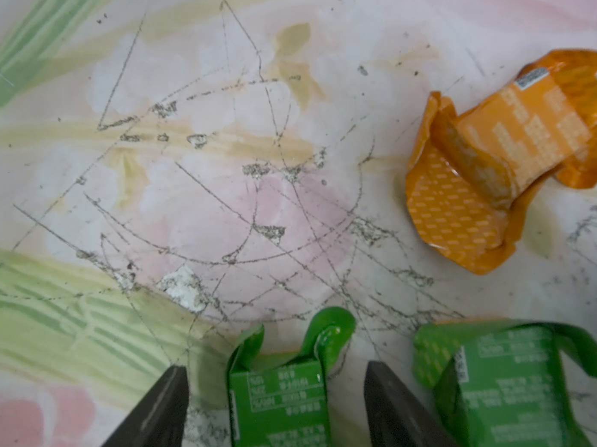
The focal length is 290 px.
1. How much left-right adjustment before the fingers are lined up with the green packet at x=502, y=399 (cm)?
About 7.1 centimeters right, I think.
